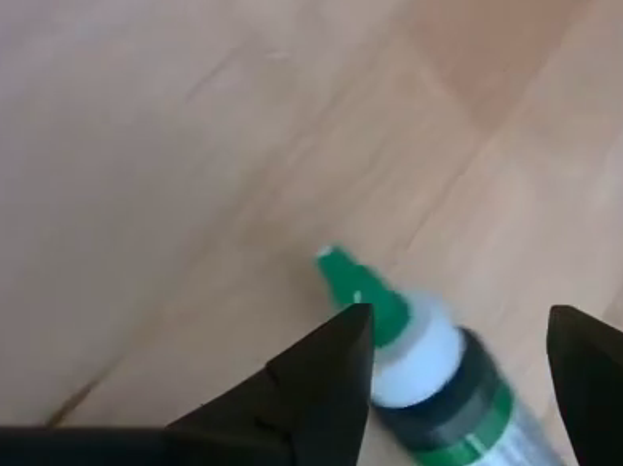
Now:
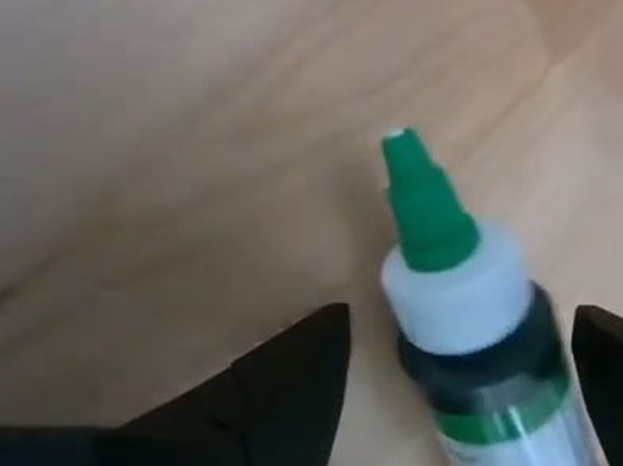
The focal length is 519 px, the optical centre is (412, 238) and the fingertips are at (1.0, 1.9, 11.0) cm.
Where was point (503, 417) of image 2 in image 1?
[465, 443]
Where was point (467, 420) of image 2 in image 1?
[435, 453]
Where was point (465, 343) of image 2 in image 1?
[415, 397]
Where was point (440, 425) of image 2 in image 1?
[416, 460]
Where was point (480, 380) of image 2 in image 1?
[435, 421]
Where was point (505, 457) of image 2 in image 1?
out of view
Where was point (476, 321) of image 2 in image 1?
[419, 379]
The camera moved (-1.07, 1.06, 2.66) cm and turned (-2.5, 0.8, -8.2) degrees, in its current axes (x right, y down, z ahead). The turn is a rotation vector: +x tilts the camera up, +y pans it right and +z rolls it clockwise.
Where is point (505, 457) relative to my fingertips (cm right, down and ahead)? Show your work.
Same point in image 1: out of view, so can't triangulate
Depth by eye: about 10.0 cm
Right of the camera = (x - centre x) * depth / focal length = (505 - 412) * 10.0 / 519 = 1.8 cm
Down from the camera = (y - centre y) * depth / focal length = (457 - 238) * 10.0 / 519 = 4.2 cm
Offset = (right, down, depth) - fingertips = (1.8, 4.2, 10.0) - (1.0, 1.9, 11.0) = (0.8, 2.3, -1.0) cm
Between the fingers? no
